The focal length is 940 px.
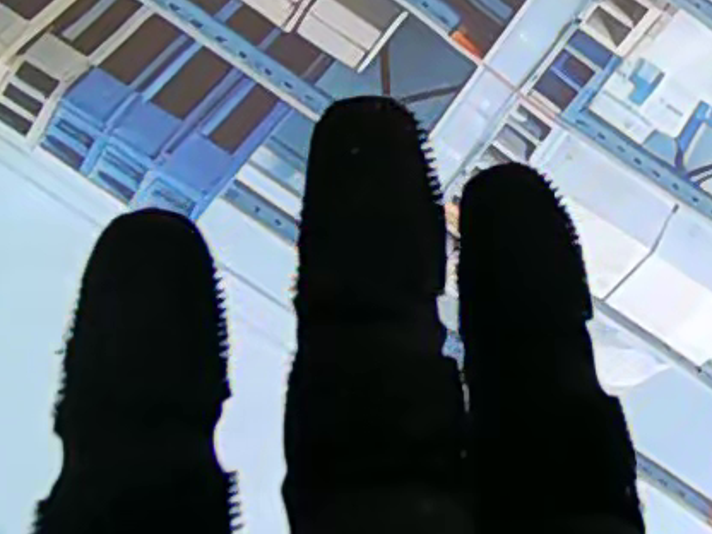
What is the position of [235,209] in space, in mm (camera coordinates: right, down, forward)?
(-58, -31, 504)

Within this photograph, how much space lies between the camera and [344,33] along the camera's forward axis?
0.551 m

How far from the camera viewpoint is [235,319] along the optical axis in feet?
1.607

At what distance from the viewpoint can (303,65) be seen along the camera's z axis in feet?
1.767

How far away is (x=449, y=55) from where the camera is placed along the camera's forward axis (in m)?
0.565

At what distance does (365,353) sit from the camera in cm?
9.7

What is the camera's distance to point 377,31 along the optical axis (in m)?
0.557

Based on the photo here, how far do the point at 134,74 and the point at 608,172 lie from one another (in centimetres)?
27.9

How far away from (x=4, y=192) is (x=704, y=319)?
390mm

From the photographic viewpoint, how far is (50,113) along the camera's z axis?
1.631ft

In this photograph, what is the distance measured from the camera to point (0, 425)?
45.9 centimetres

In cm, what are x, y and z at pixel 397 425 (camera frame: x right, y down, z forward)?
(0.5, 1.5, 9.2)

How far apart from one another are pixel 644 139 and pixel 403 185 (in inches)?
20.17

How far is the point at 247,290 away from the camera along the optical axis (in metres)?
0.494

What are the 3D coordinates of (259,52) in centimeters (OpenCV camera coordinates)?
(-5.1, -12.1, 53.6)

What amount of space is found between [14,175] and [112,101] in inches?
2.29
